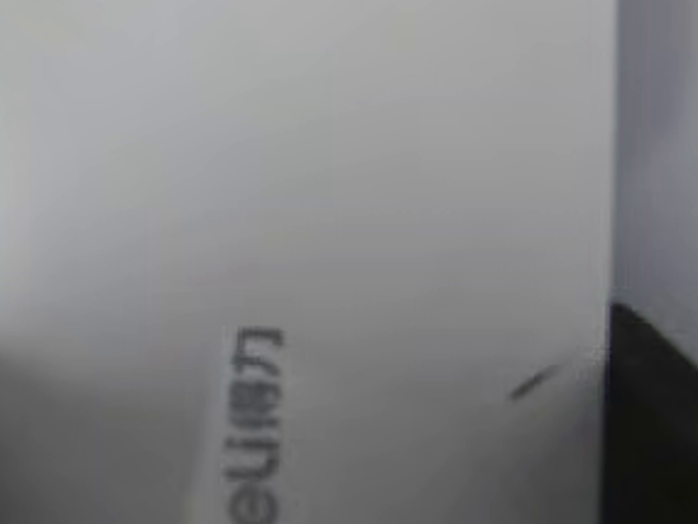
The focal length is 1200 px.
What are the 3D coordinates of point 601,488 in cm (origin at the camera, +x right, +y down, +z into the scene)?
(2.1, 1.9, 10.8)

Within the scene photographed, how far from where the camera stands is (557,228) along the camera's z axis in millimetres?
103

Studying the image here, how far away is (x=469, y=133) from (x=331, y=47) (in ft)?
0.045

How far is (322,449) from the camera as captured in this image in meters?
0.106

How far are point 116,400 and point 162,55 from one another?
1.18 inches

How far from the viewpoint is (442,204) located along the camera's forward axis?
0.102 meters

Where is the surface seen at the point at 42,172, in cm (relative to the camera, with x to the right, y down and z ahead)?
(-2.6, -0.8, 10.1)

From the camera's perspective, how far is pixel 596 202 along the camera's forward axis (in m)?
0.103

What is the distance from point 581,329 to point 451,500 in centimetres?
1.8

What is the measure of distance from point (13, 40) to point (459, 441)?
0.168 feet

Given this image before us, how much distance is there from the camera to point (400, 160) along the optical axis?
0.333ft

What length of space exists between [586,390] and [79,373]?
0.043 meters

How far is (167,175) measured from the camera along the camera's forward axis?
0.332ft

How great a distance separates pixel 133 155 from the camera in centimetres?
10.1

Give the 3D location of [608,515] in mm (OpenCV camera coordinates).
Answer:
(22, 21, 107)

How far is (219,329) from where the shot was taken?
10.4 centimetres

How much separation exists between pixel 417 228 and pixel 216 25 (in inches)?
0.95

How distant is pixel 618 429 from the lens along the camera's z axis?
4.12 inches
